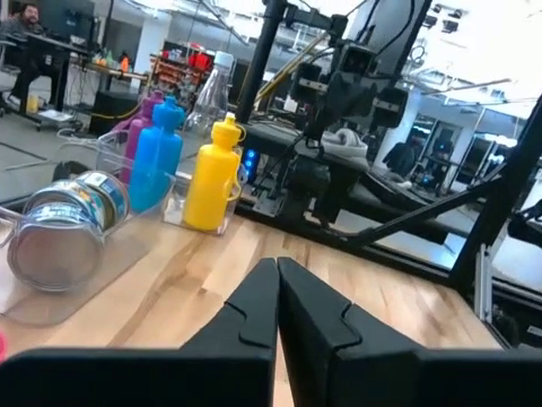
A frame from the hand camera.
What is the depth value of point column 77, row 109? [metres]

Somewhere near 4.70 metres.

Tell me how far it is between point column 2, row 50 and point column 120, row 32. [metres]

It comes to 1.39 metres.

Point column 120, row 32 is how far from the camera? [metres]

About 4.65 metres.

In this picture, how far from the camera is point column 193, row 315? [metres]

0.40 metres.

How far is point column 77, row 109 from point column 213, row 45? [metres]

Best guess: 2.01 metres.

